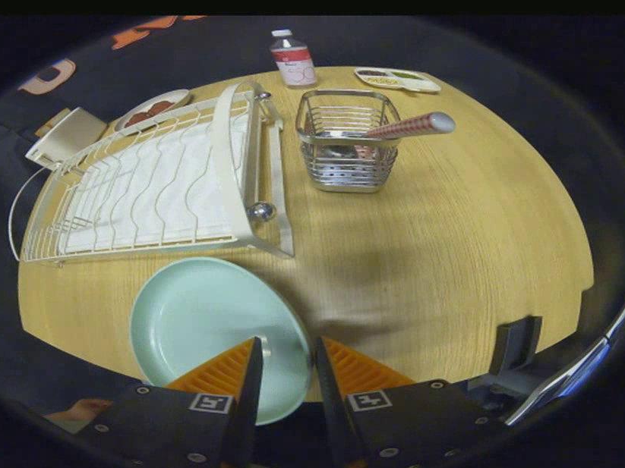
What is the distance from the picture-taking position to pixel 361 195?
0.689ft

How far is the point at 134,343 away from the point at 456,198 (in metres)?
0.374

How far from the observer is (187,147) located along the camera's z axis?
0.257m

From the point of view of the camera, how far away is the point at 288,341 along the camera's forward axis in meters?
0.145

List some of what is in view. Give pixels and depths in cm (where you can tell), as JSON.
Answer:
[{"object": "pale green plate", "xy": [210, 332], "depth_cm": 15.5}, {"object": "wire basket", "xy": [348, 146]}, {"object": "wooden table", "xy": [468, 225]}, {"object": "white dish rack", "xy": [165, 180], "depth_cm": 23.6}, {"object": "spoon", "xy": [411, 126]}]

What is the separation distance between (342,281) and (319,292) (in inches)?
0.91

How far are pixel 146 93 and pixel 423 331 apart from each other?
76.7 cm

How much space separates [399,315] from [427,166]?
0.171 meters

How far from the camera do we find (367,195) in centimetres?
21.0

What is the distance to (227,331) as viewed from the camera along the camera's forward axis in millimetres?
155

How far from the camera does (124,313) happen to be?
0.168m

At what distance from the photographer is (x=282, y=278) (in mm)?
185

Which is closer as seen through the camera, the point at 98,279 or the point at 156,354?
the point at 156,354

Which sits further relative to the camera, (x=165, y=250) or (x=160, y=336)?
(x=165, y=250)

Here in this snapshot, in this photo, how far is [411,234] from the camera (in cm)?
19.2

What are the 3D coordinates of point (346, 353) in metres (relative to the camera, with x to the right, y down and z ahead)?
(0.023, 0.072, 0.112)

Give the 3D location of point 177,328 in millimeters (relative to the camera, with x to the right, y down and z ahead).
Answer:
(-125, 90, 152)

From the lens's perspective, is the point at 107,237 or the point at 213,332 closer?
the point at 213,332
